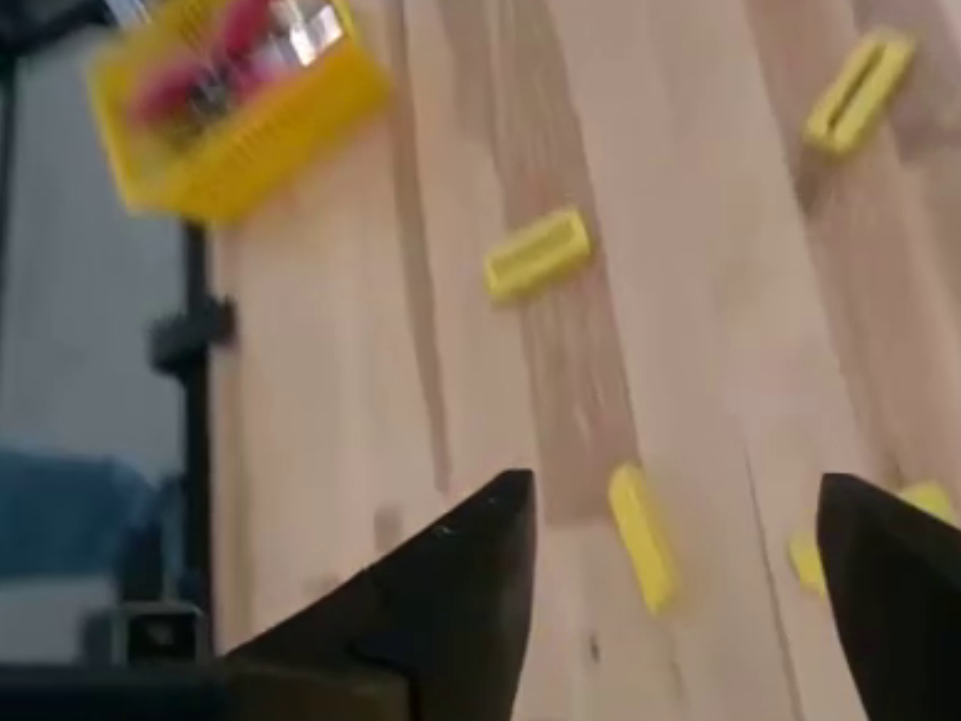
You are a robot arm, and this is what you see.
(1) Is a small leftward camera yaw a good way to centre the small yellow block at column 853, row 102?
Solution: no
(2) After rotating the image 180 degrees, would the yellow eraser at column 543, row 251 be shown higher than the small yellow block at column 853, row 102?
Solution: yes
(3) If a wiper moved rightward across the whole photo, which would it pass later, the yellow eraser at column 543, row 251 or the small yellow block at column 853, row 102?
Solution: the small yellow block
